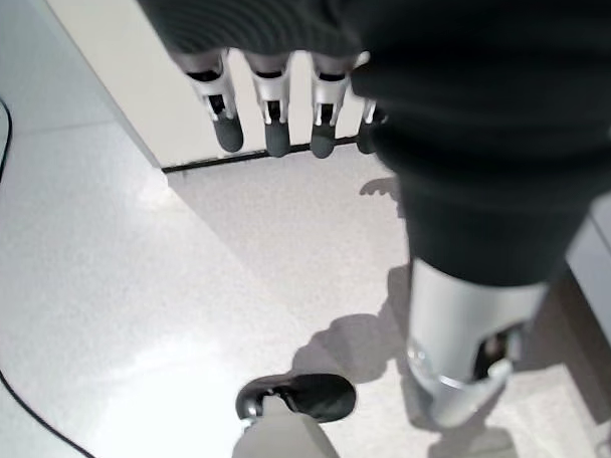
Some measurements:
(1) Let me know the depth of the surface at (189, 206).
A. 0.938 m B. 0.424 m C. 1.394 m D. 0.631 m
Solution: D. 0.631 m
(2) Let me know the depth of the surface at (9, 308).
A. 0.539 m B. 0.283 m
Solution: A. 0.539 m
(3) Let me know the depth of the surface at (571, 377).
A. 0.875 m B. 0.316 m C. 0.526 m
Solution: C. 0.526 m
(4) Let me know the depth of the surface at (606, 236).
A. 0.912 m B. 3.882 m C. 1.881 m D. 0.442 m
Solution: D. 0.442 m
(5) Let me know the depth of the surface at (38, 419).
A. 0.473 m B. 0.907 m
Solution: A. 0.473 m
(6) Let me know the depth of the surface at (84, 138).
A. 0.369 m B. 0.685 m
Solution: B. 0.685 m
